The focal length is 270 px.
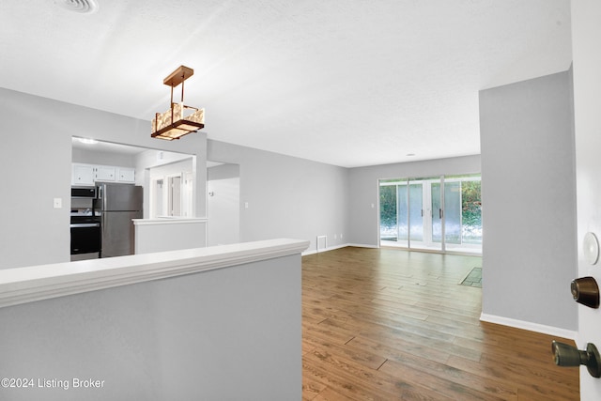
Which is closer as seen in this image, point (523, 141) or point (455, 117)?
point (523, 141)

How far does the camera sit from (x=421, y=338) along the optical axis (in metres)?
2.45

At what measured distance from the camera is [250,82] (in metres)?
2.75

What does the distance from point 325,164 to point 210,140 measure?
11.9 feet

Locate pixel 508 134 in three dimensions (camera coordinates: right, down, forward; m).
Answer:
(2.07, -0.65, 2.70)

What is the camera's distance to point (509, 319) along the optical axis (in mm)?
2664

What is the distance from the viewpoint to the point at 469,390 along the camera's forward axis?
175 cm

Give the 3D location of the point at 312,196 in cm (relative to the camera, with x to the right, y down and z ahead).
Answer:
(31, -10, 728)

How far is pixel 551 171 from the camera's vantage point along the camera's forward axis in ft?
8.10

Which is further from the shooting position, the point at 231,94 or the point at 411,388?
the point at 231,94

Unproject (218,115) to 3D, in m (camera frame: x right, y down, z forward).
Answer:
(-1.15, -1.18, 3.79)

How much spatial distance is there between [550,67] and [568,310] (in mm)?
2148

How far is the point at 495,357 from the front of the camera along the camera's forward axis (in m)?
2.12

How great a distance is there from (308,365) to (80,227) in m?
5.85

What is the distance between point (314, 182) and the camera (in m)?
7.36

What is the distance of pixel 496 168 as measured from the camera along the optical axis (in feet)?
9.02

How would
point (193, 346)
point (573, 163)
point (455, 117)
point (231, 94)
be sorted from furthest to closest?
point (455, 117)
point (231, 94)
point (573, 163)
point (193, 346)

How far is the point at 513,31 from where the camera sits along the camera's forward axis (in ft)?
6.36

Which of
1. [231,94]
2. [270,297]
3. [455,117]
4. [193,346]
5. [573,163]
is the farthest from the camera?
[455,117]

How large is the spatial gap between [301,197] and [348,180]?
2364mm

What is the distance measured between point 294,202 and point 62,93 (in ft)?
15.3

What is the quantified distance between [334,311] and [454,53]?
2.76m

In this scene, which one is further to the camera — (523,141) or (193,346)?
(523,141)
